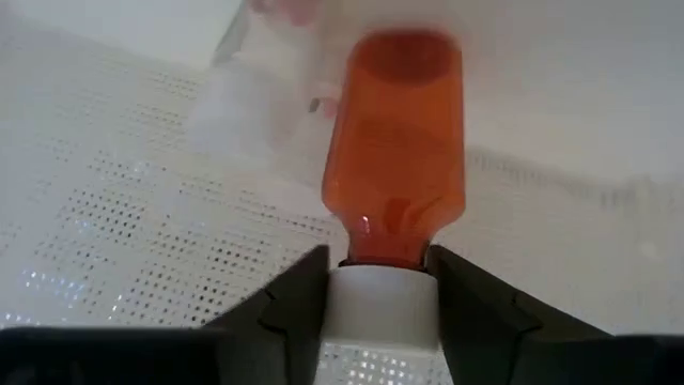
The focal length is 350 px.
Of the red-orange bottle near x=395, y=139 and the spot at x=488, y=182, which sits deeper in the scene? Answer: The spot at x=488, y=182 is the more distant one.
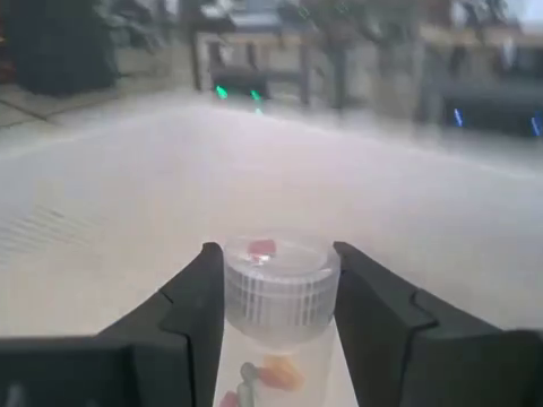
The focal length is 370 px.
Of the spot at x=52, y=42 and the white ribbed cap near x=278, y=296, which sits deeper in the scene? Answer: The spot at x=52, y=42 is the more distant one.
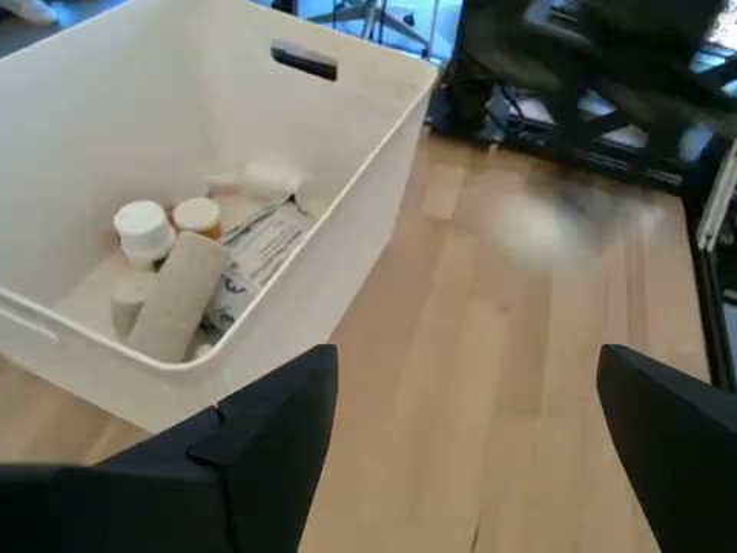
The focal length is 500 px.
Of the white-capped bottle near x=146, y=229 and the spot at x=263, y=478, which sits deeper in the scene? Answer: The white-capped bottle near x=146, y=229 is the more distant one.
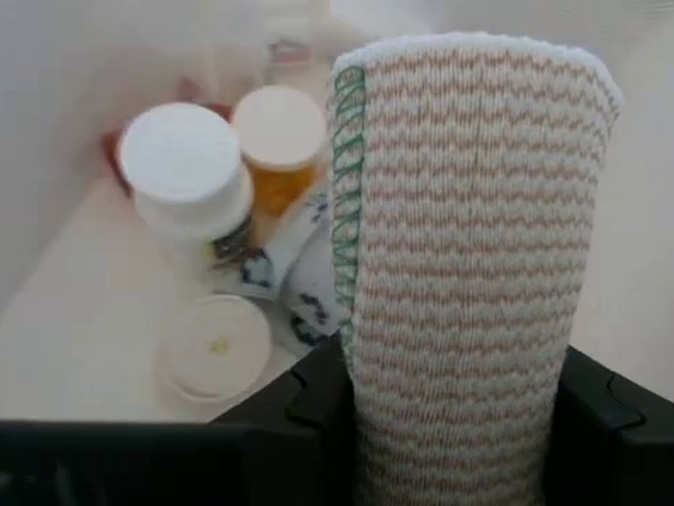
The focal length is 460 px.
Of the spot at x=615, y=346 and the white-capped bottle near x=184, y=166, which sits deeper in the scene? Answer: The spot at x=615, y=346 is the more distant one.
